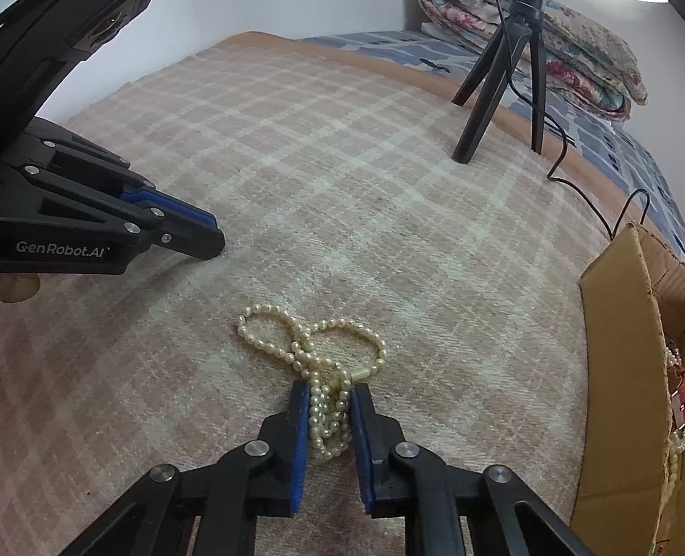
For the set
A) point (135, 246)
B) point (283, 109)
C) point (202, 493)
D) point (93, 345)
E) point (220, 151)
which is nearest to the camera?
point (202, 493)

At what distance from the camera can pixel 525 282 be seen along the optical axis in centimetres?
16.4

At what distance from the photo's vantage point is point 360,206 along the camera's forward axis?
18.3 cm

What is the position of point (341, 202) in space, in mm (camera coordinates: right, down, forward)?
(0, -46, 183)

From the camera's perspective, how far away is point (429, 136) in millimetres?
250

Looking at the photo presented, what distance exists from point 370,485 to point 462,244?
14.6 centimetres

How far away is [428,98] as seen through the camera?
12.04 inches

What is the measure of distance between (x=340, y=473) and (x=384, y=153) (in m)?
0.212

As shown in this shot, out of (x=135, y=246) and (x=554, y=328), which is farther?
(x=554, y=328)

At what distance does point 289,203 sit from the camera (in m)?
0.180

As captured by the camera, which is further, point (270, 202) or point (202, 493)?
point (270, 202)

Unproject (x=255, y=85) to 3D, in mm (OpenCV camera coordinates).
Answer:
(-95, -224, 292)

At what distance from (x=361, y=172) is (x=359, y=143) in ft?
0.134

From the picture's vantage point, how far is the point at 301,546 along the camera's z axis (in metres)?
0.082

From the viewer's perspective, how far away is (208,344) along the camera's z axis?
126mm

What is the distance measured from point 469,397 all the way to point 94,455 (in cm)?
17.6

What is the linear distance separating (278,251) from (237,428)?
0.090m

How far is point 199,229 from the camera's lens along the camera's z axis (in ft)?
0.456

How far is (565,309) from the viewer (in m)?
0.157

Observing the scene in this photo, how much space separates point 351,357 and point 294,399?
0.117ft

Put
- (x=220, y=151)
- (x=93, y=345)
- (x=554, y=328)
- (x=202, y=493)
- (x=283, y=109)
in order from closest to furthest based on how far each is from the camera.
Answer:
(x=202, y=493), (x=93, y=345), (x=554, y=328), (x=220, y=151), (x=283, y=109)

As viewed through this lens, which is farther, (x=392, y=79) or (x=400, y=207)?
(x=392, y=79)

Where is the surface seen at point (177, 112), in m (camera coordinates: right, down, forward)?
(-0.165, -0.177, 0.253)
